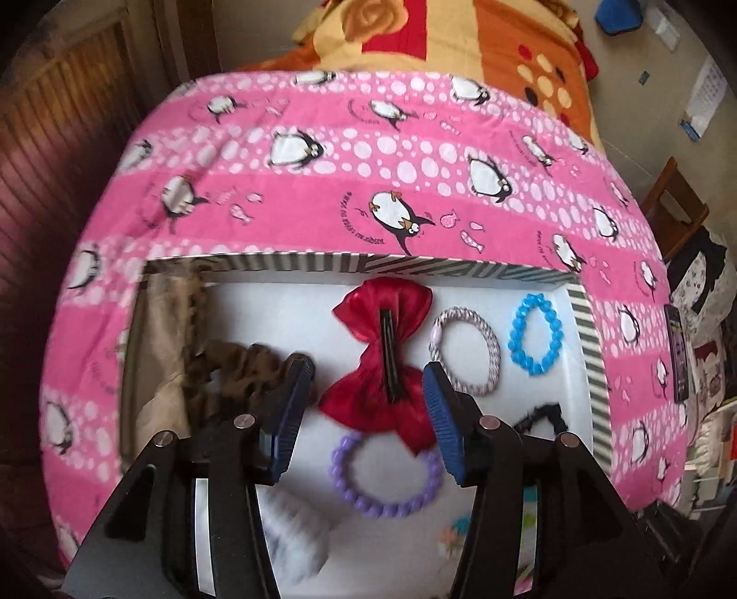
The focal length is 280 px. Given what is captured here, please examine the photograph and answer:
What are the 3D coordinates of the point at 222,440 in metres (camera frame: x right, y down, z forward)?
(-0.040, 0.039, 0.066)

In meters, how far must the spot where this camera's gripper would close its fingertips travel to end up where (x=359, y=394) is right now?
0.030

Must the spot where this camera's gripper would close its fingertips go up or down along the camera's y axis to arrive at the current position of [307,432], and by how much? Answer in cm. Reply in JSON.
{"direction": "down", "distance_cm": 4.4}

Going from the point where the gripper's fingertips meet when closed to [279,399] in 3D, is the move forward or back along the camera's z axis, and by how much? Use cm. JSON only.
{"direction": "back", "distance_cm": 4.2}

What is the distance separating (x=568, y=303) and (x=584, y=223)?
148 millimetres

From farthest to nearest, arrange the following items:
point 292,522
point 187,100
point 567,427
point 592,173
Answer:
point 592,173 > point 187,100 > point 567,427 > point 292,522

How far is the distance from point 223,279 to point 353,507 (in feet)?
0.561

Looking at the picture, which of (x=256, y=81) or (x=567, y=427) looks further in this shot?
(x=256, y=81)

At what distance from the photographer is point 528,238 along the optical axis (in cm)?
24.3

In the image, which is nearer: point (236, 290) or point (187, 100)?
point (236, 290)

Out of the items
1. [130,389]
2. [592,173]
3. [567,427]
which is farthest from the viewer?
[592,173]

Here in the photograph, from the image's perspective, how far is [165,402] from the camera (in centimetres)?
11.7

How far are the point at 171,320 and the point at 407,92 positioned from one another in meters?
0.331

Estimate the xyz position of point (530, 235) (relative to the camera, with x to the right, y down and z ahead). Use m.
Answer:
(0.167, -0.067, 0.245)

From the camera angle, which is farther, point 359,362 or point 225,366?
point 359,362

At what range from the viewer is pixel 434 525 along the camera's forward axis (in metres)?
0.141

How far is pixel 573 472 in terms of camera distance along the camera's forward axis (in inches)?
1.97

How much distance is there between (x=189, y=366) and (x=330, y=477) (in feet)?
0.342

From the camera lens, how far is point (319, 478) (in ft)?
0.480

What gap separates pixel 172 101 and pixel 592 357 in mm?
538

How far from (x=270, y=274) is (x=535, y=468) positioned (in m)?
0.173

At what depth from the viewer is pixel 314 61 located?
32.7 cm

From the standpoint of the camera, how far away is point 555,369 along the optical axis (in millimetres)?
193

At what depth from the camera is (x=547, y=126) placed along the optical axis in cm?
27.8

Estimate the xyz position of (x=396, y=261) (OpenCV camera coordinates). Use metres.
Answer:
(0.019, -0.025, 0.172)

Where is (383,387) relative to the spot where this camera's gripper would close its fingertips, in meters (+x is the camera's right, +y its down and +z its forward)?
(0.011, 0.014, 0.025)

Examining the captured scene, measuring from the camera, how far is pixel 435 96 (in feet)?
0.876
